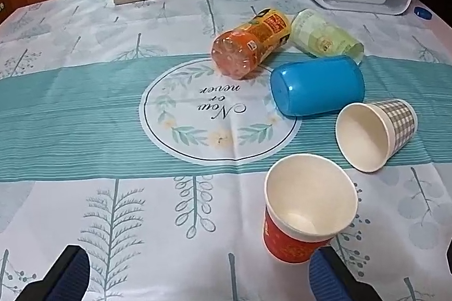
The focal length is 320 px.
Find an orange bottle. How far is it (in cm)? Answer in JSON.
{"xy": [242, 48], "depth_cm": 37.5}
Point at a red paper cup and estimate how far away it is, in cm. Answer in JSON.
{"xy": [311, 199], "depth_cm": 23.2}
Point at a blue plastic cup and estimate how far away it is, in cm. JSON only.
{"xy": [326, 84], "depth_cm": 33.2}
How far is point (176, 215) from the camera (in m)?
0.298
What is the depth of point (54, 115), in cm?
39.9
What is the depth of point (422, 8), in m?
0.577
